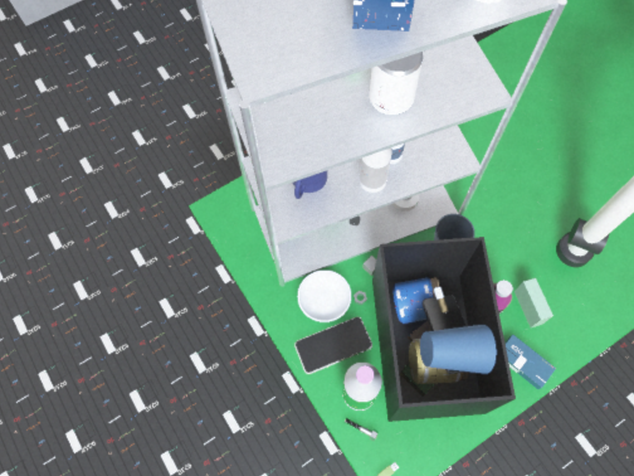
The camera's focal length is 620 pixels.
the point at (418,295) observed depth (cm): 126
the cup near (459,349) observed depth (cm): 109
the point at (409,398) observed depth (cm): 128
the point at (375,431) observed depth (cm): 124
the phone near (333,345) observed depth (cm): 131
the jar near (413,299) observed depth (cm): 126
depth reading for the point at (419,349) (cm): 119
